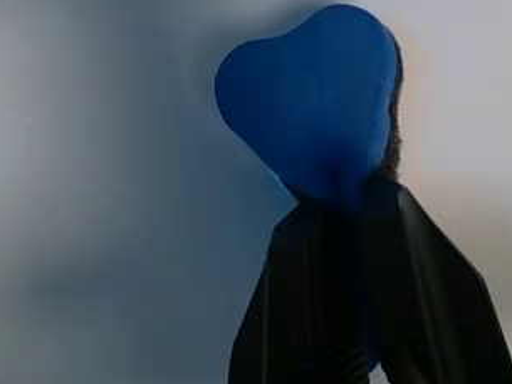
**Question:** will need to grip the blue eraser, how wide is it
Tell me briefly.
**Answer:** Approximately 37mm.

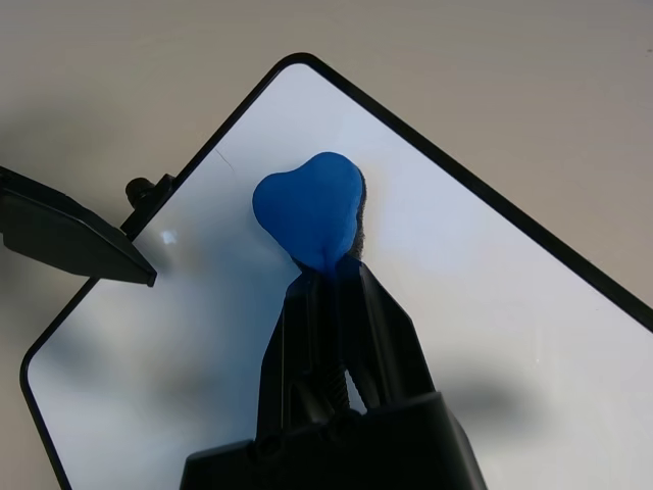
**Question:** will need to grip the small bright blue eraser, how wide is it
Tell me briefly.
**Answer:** Approximately 38mm.

